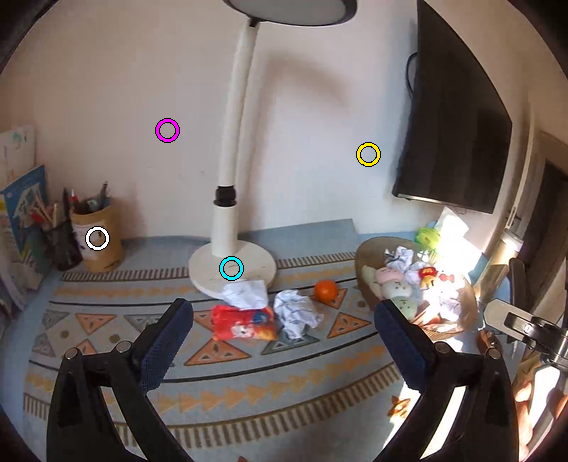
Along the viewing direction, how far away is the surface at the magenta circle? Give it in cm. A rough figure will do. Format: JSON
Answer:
{"result_cm": 32}
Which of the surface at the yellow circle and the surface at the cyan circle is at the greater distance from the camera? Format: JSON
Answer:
{"result": "surface at the yellow circle"}
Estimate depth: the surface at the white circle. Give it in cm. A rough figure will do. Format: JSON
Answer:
{"result_cm": 28}
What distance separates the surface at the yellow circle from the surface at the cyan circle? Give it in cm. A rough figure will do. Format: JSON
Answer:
{"result_cm": 41}
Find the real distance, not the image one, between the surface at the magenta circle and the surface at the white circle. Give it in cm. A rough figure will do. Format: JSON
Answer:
{"result_cm": 22}
